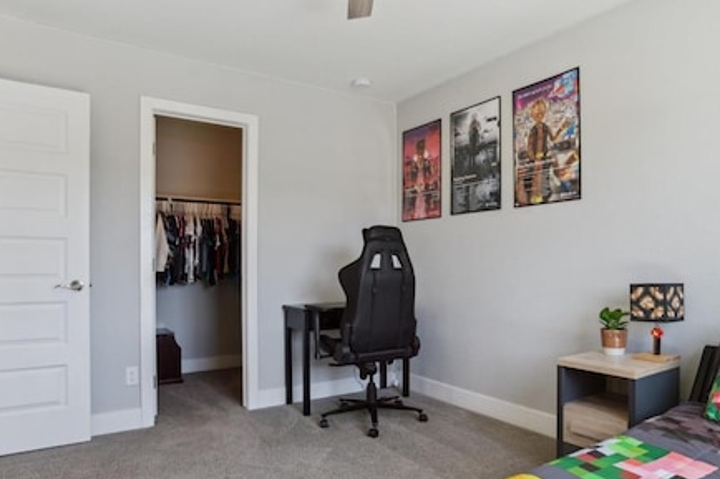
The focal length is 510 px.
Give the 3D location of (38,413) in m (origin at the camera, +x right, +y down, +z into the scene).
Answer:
(-1.86, 1.03, 3.23)

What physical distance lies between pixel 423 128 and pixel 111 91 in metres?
2.24

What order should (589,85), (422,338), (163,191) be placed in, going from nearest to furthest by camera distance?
(589,85) → (422,338) → (163,191)

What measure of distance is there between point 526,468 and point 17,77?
374cm

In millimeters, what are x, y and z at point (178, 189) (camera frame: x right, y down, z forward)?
(-1801, -496, 5455)

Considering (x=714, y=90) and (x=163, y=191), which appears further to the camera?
(x=163, y=191)

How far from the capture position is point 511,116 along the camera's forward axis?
133 inches

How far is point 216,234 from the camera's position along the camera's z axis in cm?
530

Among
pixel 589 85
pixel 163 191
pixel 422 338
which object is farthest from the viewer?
pixel 163 191

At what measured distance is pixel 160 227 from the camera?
16.6 ft

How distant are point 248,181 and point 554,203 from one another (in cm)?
228

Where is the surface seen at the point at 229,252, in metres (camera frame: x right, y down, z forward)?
(-1.28, 0.14, 5.33)

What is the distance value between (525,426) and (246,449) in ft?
5.71

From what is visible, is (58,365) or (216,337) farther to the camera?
(216,337)

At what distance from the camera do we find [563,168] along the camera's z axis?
9.83 feet

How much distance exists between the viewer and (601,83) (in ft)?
9.13

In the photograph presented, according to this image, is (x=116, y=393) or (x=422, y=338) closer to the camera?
(x=116, y=393)

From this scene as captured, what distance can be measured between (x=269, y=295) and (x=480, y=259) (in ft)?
5.45

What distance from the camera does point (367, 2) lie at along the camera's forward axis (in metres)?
2.37

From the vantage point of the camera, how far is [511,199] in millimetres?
3373

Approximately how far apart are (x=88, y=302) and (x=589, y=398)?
301cm

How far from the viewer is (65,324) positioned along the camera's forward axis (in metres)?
3.31

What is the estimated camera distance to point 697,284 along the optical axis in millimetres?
2256
